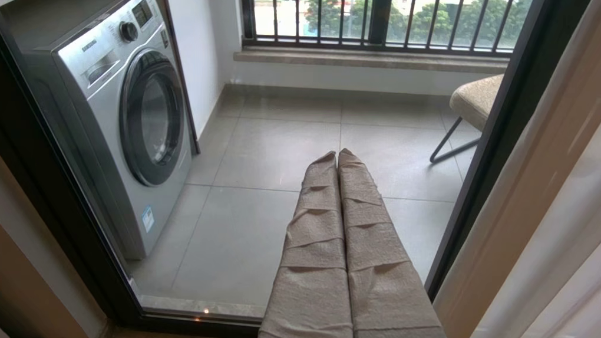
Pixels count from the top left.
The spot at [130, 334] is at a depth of 1.17 m.
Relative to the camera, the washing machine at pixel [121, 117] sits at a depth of 1.12 m.
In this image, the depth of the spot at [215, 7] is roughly 1.94 m.
